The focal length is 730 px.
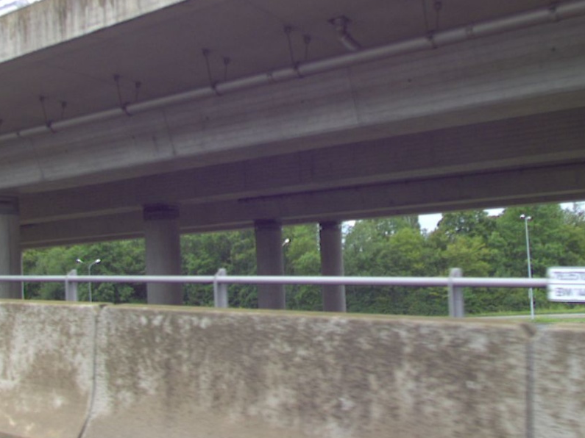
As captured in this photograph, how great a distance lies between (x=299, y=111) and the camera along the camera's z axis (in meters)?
12.1

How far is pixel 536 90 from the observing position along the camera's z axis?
10.1 m

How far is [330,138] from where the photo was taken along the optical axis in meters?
12.6

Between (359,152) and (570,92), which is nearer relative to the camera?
(570,92)

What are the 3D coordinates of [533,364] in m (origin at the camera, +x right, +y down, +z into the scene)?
(13.16, 7.75, 40.35)

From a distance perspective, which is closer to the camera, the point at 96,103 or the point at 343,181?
the point at 96,103

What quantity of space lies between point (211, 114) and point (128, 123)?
82.2 inches

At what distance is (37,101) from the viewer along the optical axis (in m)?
13.4

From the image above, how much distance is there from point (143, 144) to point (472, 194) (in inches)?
604

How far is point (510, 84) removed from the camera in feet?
33.5

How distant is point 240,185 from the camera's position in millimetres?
22171

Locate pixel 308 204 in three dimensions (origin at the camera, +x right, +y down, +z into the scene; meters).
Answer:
(0.65, -0.57, 30.11)

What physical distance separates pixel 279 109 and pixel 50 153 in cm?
603

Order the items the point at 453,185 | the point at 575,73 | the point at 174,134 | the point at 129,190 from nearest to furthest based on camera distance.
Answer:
the point at 575,73 < the point at 174,134 < the point at 129,190 < the point at 453,185

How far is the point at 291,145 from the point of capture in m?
13.1

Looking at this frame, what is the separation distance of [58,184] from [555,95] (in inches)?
423

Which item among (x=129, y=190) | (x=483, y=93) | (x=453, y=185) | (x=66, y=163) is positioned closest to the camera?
(x=483, y=93)

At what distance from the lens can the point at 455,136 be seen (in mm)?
18379

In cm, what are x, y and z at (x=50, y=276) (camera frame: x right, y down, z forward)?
(-246, 57, 736)

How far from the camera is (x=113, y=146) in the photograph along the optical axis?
14.6m

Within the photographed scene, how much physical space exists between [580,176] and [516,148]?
7.88 meters

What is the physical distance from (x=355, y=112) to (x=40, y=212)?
19.1 metres
